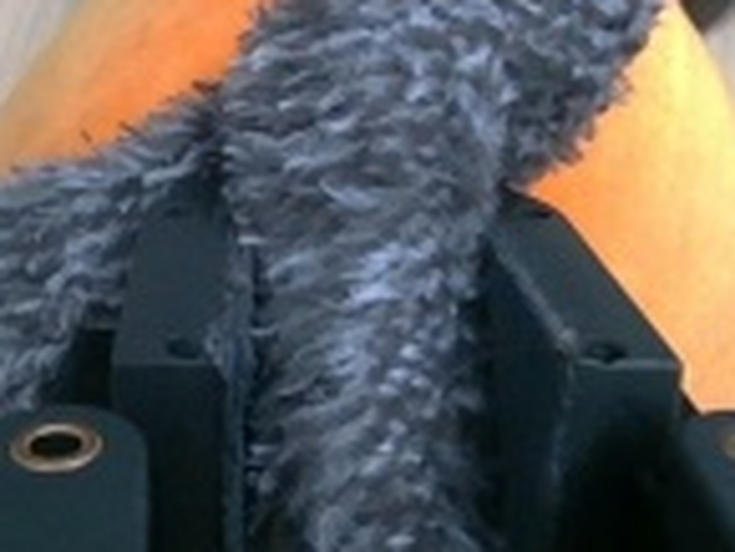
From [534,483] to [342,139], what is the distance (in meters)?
0.033

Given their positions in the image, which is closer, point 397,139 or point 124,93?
point 397,139

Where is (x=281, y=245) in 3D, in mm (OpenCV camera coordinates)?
(-8, -3, 94)

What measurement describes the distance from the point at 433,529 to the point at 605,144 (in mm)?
55

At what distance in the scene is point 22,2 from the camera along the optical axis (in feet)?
0.849

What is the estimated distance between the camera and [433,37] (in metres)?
0.099

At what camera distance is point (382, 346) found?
89mm

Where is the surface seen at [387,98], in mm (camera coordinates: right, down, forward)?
(2, -16, 96)

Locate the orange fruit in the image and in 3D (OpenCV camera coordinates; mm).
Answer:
(691, 230), at (38, -6, 136)

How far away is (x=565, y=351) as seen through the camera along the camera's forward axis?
0.080m

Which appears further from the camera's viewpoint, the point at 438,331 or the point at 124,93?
the point at 124,93

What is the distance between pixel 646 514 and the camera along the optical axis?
79 mm

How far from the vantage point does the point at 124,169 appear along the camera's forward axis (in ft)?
0.335

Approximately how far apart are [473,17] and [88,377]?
4.8 cm

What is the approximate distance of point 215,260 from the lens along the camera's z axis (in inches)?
3.48

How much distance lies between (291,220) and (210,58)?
4.2 cm

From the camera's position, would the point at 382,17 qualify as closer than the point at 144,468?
No

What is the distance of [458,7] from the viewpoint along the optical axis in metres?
0.103
